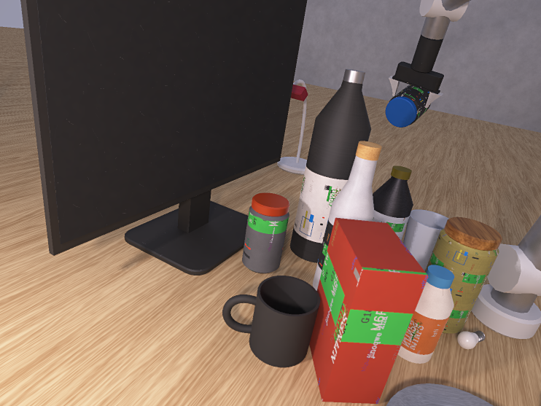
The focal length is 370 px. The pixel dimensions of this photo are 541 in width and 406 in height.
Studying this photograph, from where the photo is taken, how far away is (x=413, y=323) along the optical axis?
0.448 meters

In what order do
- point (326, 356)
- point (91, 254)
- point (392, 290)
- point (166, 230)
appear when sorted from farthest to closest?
point (166, 230) > point (91, 254) > point (326, 356) > point (392, 290)

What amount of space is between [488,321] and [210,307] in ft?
1.320

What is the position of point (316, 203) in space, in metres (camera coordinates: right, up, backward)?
(0.073, -0.001, -0.601)

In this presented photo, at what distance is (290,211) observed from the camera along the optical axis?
2.686 ft

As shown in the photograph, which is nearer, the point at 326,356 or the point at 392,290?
the point at 392,290

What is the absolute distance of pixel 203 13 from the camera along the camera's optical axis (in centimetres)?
49.5

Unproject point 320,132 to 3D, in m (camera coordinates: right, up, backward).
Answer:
(0.076, 0.107, -0.568)

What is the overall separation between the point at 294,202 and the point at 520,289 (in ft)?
1.545

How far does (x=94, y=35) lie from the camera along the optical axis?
37.3cm

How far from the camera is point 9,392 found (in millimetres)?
349

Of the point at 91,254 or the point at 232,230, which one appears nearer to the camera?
the point at 91,254

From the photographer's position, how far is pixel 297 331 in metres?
0.405

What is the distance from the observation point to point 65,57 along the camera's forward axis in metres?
0.355

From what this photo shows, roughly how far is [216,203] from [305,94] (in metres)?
0.354

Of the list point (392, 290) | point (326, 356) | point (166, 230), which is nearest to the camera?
point (392, 290)

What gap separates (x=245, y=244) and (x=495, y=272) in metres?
0.371

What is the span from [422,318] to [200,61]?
17.30 inches

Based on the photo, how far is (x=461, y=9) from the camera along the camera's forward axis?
79.1 centimetres

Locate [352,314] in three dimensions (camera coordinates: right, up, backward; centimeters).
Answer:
(7.6, -10.3, -34.4)

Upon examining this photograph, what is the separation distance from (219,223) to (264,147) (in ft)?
0.615

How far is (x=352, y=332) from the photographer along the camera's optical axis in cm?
35.3
